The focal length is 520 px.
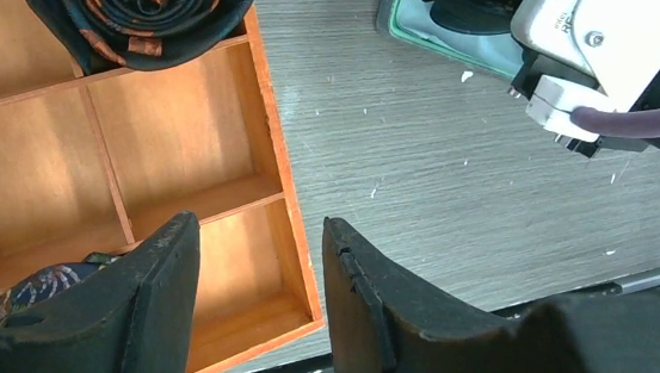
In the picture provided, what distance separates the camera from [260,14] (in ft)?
0.97

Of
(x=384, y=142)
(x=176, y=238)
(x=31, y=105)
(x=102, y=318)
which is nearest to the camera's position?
(x=102, y=318)

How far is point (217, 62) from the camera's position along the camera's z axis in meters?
0.29

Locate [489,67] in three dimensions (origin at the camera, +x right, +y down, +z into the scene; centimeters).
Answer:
(10.8, -8.2, 36.5)

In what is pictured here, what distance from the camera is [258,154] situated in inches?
11.71

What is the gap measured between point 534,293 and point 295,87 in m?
0.28

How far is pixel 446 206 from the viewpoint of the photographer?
39.4cm

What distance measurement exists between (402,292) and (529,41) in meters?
0.13

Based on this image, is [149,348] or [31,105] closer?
[149,348]

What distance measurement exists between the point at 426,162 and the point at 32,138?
0.26m

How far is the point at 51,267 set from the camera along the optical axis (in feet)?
0.73

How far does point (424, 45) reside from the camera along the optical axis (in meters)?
0.33

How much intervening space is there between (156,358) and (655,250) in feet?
1.78

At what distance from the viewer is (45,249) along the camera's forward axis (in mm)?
263

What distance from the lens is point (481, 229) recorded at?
0.41 meters

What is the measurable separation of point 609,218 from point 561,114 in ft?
1.13

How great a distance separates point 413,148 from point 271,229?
0.384 feet

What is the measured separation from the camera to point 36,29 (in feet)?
0.79

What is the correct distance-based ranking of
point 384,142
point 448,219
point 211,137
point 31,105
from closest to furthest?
point 31,105 → point 211,137 → point 384,142 → point 448,219

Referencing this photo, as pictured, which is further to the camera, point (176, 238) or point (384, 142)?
point (384, 142)

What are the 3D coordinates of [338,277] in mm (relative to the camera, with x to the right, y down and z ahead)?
(1, 19, 112)

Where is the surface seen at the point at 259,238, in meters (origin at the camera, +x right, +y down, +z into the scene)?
(-0.045, 0.033, 0.326)

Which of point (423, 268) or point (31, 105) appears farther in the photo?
point (423, 268)
